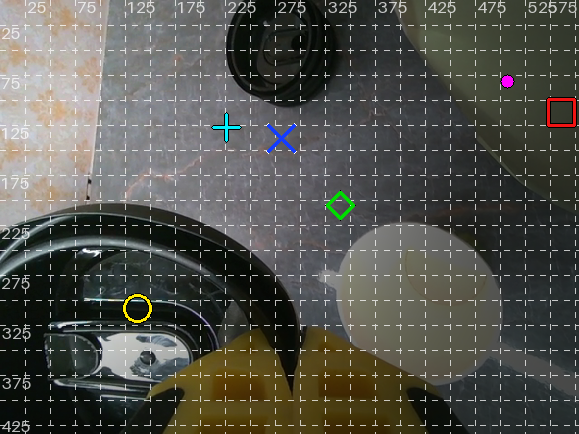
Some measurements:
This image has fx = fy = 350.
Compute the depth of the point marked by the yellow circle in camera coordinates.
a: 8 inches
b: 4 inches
b
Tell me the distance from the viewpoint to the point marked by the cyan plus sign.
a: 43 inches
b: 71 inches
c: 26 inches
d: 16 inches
d
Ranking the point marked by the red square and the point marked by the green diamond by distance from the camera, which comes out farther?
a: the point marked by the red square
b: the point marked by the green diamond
b
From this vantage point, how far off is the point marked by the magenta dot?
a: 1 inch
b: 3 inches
b
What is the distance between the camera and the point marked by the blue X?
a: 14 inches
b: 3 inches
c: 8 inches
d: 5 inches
a
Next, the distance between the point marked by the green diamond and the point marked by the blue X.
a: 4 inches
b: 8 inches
a
